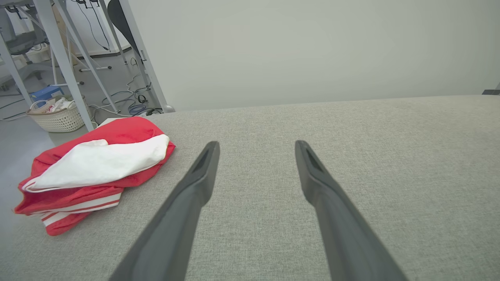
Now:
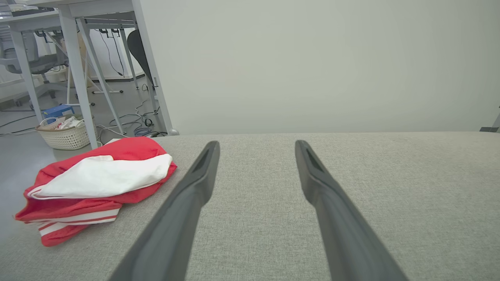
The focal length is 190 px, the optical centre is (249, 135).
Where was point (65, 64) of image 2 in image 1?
[46, 42]
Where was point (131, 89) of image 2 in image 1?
[119, 65]
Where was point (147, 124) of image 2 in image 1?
[141, 100]
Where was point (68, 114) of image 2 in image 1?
[57, 95]
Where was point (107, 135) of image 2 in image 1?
[101, 114]
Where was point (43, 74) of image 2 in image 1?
[24, 54]
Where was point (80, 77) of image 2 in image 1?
[63, 55]
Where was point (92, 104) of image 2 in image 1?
[81, 83]
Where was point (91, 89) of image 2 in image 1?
[78, 67]
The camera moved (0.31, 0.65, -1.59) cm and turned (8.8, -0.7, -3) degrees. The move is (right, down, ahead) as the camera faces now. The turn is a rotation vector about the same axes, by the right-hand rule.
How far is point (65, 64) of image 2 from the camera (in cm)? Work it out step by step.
In image 1: (46, 42)
Lens distortion: too large to triangulate
Estimated depth ~ 200.9 cm
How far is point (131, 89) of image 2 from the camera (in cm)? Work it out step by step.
In image 1: (119, 65)
Lens distortion: small
Corrected for the turn = (119, 65) rotated by (-8.8, 0.7, 3) degrees = (131, 91)
Parallax in y = 91 - 89 = 2 px, too small to triangulate
Estimated depth ~ 235.7 cm
